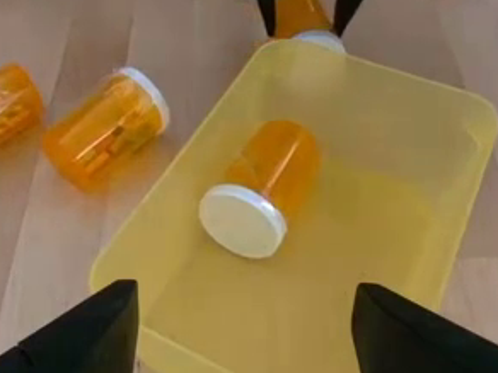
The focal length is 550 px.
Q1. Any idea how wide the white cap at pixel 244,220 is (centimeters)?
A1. 4.5

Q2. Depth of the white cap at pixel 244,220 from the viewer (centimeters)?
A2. 27.7

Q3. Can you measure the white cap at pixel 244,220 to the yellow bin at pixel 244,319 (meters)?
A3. 0.050

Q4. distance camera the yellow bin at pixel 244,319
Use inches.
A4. 10.9

